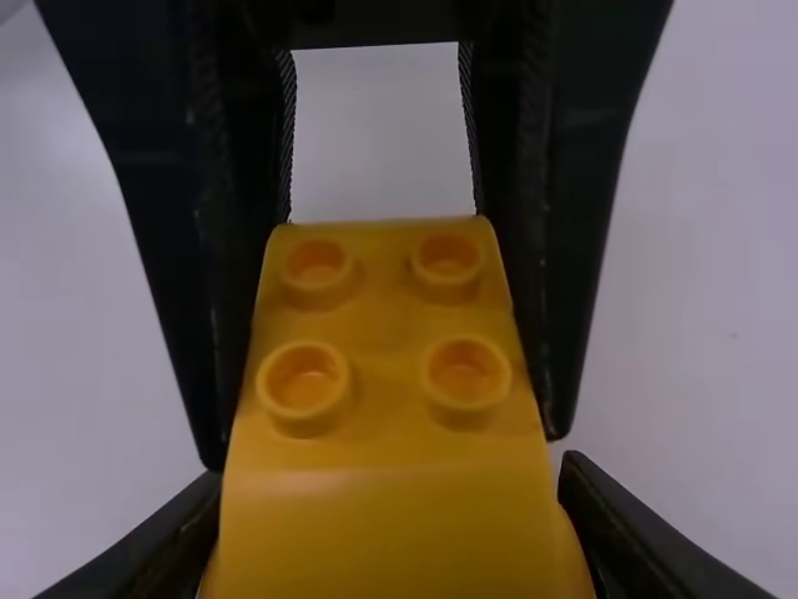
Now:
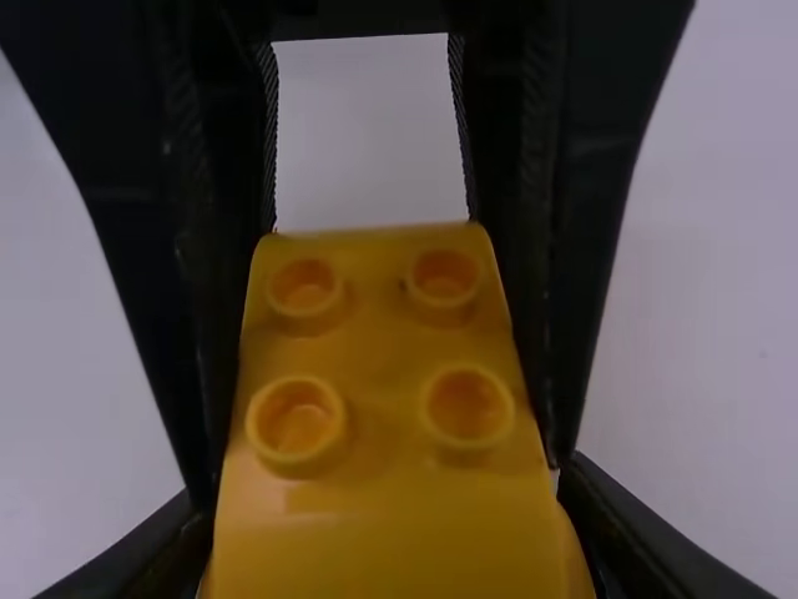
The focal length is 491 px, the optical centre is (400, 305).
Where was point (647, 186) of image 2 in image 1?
[627, 186]
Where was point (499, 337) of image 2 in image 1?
moved
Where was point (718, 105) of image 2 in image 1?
[697, 106]
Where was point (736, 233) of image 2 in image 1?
[712, 231]
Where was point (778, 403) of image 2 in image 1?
[751, 393]
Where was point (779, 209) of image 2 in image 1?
[754, 206]
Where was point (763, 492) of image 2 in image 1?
[735, 478]
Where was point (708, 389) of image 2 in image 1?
[685, 381]
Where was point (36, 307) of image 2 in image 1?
[29, 310]
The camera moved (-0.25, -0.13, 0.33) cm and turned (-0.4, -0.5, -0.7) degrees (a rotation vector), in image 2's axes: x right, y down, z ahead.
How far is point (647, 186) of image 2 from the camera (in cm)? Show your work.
Match in image 1: (627, 186)
Lens distortion: small
Without the rotation = (627, 186) rotated by (0.4, 0.5, 0.7) degrees = (634, 185)
Shift in x = 634 - 647 = -13 px
Pixels from centre = 634 - 400 = 234 px
Depth = (focal length × move right - pixels from centre × move ahead) / shift = (491 × (-0.25) - 234 × 0.33) / (-13) = (-122.75 - 77.22) / (-13) = -199.97 / (-13) = 15.4 cm
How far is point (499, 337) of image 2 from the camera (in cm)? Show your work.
Match in image 1: it moved, so can't triangulate
Depth ≈ 6.3 cm
